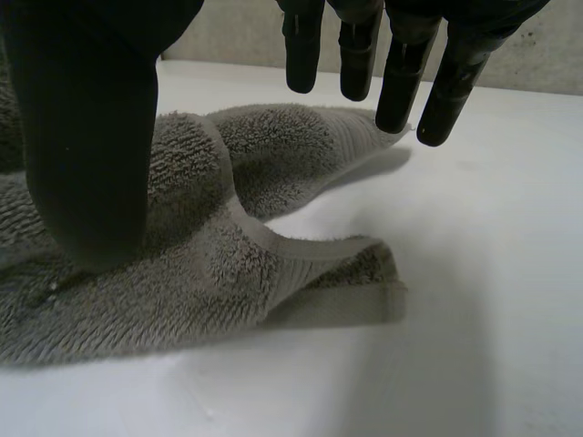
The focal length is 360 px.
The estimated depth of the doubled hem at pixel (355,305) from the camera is nineteen centimetres.
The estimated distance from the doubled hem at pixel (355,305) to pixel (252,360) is six centimetres.
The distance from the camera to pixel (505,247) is twenty-three centimetres.
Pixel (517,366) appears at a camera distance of sixteen centimetres.
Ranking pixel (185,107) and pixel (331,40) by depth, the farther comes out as pixel (331,40).
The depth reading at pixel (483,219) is twenty-five centimetres.
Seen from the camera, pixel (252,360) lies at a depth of seventeen centimetres.
